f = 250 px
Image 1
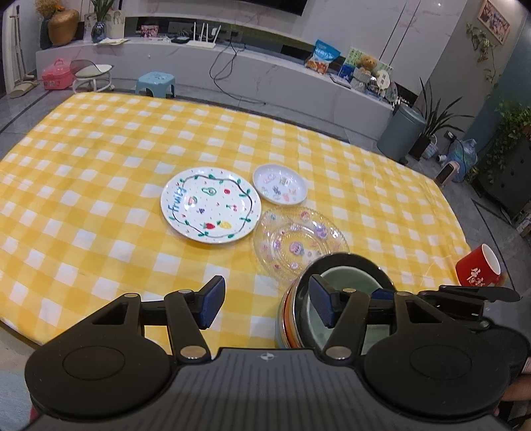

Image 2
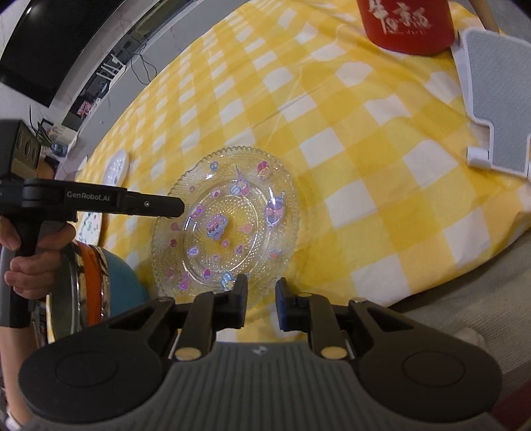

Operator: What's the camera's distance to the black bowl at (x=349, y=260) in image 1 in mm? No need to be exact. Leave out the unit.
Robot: 237
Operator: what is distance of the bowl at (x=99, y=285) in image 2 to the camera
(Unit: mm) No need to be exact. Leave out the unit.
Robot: 177
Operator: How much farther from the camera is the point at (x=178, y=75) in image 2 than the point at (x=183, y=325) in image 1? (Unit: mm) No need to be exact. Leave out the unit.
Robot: 322
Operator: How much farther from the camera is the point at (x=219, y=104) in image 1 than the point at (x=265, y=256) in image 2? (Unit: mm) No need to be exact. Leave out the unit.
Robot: 1277
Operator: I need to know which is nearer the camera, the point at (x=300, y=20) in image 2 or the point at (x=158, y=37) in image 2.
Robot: point at (x=300, y=20) in image 2
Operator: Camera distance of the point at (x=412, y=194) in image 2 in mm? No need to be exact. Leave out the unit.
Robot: 140
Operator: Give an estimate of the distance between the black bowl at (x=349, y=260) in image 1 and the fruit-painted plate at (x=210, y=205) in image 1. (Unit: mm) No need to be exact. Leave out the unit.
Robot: 212
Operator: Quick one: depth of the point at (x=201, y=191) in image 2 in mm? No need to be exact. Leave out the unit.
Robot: 204
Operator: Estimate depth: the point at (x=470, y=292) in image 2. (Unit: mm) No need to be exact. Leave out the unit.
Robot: 109
